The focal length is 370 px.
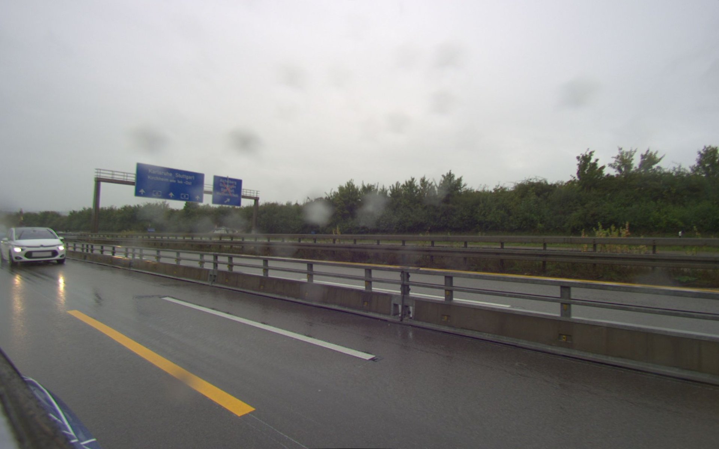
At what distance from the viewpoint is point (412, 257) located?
50.2 feet

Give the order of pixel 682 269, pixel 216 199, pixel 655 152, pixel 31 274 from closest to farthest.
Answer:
1. pixel 682 269
2. pixel 31 274
3. pixel 655 152
4. pixel 216 199

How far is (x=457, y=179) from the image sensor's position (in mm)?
42237

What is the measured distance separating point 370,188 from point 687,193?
104 feet

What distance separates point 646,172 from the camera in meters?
30.6

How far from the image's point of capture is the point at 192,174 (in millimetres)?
53765

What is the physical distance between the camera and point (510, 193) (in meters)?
37.8

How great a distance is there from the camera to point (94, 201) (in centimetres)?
4530

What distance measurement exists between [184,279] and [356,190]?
42.9 m

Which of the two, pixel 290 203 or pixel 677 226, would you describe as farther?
pixel 290 203

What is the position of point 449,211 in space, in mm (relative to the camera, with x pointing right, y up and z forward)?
(10230, 1185, 40102)

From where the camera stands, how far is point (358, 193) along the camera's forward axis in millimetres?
50884

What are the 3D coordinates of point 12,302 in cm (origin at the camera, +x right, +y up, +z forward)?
(-699, -157, 764)

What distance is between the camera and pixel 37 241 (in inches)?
649

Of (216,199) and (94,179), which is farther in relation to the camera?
(216,199)

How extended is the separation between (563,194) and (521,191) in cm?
419

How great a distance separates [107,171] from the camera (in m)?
46.0

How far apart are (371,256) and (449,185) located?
28.3 meters

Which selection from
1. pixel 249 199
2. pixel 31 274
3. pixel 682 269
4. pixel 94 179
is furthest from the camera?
pixel 249 199

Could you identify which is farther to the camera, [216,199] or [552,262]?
[216,199]

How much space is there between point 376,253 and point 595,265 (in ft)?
25.9

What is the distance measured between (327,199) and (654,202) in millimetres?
38464

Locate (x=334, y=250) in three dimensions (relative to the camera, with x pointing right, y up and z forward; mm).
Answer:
(-895, -1212, 17102)
